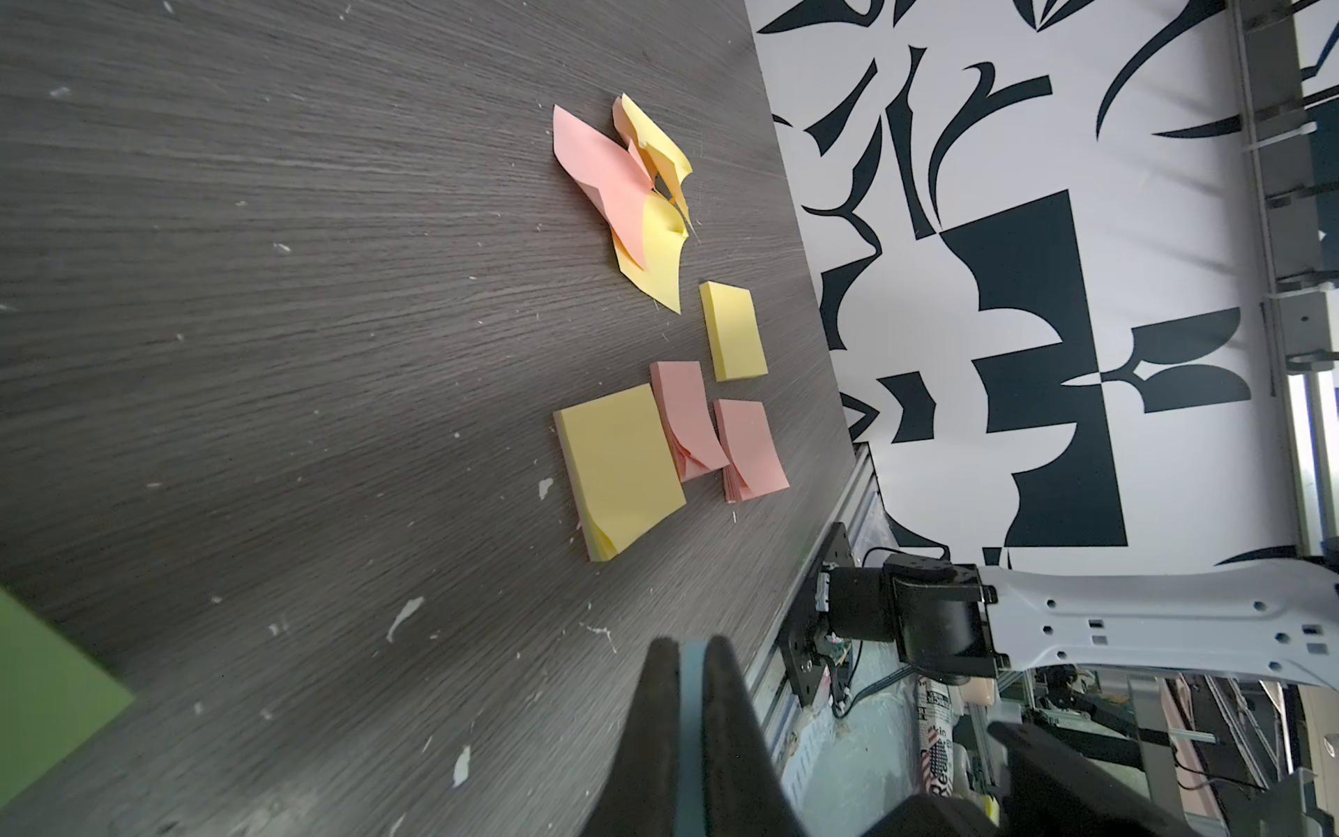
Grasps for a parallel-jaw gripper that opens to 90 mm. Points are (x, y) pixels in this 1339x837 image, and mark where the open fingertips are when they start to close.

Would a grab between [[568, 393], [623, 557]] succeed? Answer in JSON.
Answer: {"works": false, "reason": "off_balance"}

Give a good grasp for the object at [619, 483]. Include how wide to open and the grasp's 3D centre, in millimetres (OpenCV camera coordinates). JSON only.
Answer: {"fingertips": [[633, 374], [672, 518]], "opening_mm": 90, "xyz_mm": [-18, 26, 296]}

